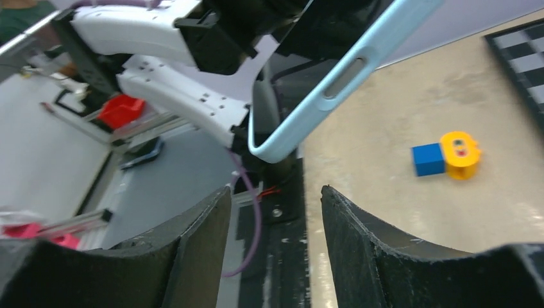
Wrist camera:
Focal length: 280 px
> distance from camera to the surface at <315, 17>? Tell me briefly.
Somewhere near 13.3cm.
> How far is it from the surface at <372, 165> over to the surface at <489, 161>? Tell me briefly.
About 15.6cm apart.
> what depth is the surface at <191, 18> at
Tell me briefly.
27.2cm.
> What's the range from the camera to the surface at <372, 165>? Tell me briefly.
Approximately 45.6cm.
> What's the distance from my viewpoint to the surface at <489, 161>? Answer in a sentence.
That's 37.7cm.
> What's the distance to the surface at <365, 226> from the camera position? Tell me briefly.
Roughly 8.8cm from the viewpoint.
